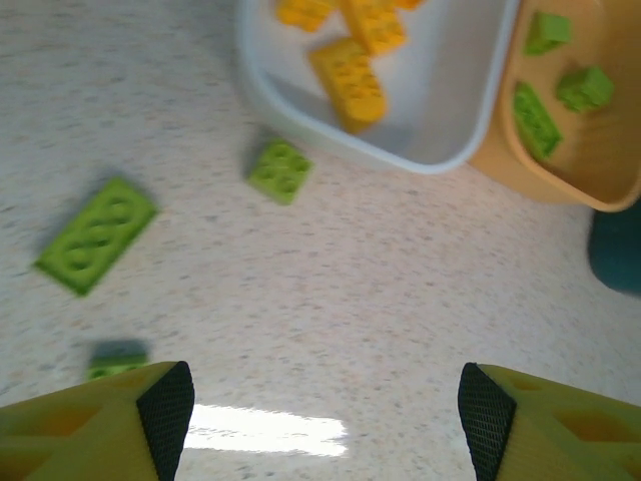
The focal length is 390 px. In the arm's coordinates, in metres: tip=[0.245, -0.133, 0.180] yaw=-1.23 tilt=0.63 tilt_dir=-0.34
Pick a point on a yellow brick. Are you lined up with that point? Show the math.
Yellow brick: at (305, 14)
Going straight down, the gripper lands at: (215, 295)
Offset right in the image ~ 0.053 m
Offset up in the image ~ 0.182 m
Image right, in the arm's axes = (cos(yaw), sin(yaw)) = (cos(-1.23), sin(-1.23)) = (0.334, -0.942)
Image up, in the arm's axes = (-sin(yaw), cos(yaw)) = (0.942, 0.334)
Move = offset right * image right + offset up * image up = 0.053 * (0.334, -0.942) + 0.182 * (0.942, 0.334) = (0.189, 0.011) m
Goal = tip + move = (0.245, -0.133) + (0.189, 0.011) = (0.434, -0.122) m
Length of the move = sqrt(0.189**2 + 0.011**2) = 0.189 m
Lined up (within 0.02 m)? 0.189 >= 0.02, so no
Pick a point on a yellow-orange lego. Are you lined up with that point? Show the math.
Yellow-orange lego: at (342, 64)
Going straight down, the gripper lands at: (215, 295)
Offset right in the image ~ 0.077 m
Offset up in the image ~ 0.151 m
Image right, in the arm's axes = (cos(yaw), sin(yaw)) = (cos(-1.23), sin(-1.23)) = (0.334, -0.942)
Image up, in the arm's axes = (-sin(yaw), cos(yaw)) = (0.942, 0.334)
Move = offset right * image right + offset up * image up = 0.077 * (0.334, -0.942) + 0.151 * (0.942, 0.334) = (0.168, -0.022) m
Goal = tip + move = (0.245, -0.133) + (0.168, -0.022) = (0.413, -0.155) m
Length of the move = sqrt(0.168**2 + (-0.022)**2) = 0.169 m
Lined up (within 0.02 m)? 0.169 >= 0.02, so no
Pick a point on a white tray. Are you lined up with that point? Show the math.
White tray: at (442, 80)
Going straight down, the gripper lands at: (215, 295)
Offset right in the image ~ 0.167 m
Offset up in the image ~ 0.158 m
Image right, in the arm's axes = (cos(yaw), sin(yaw)) = (cos(-1.23), sin(-1.23)) = (0.334, -0.942)
Image up, in the arm's axes = (-sin(yaw), cos(yaw)) = (0.942, 0.334)
Move = offset right * image right + offset up * image up = 0.167 * (0.334, -0.942) + 0.158 * (0.942, 0.334) = (0.205, -0.105) m
Goal = tip + move = (0.245, -0.133) + (0.205, -0.105) = (0.450, -0.238) m
Length of the move = sqrt(0.205**2 + (-0.105)**2) = 0.230 m
Lined up (within 0.02 m)? 0.230 >= 0.02, so no
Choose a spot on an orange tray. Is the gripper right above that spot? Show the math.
Orange tray: at (593, 170)
Going straight down, the gripper lands at: (215, 295)
Offset right in the image ~ 0.327 m
Offset up in the image ~ 0.098 m
Image right, in the arm's axes = (cos(yaw), sin(yaw)) = (cos(-1.23), sin(-1.23)) = (0.334, -0.942)
Image up, in the arm's axes = (-sin(yaw), cos(yaw)) = (0.942, 0.334)
Move = offset right * image right + offset up * image up = 0.327 * (0.334, -0.942) + 0.098 * (0.942, 0.334) = (0.202, -0.275) m
Goal = tip + move = (0.245, -0.133) + (0.202, -0.275) = (0.447, -0.408) m
Length of the move = sqrt(0.202**2 + (-0.275)**2) = 0.341 m
Lined up (within 0.02 m)? 0.341 >= 0.02, so no
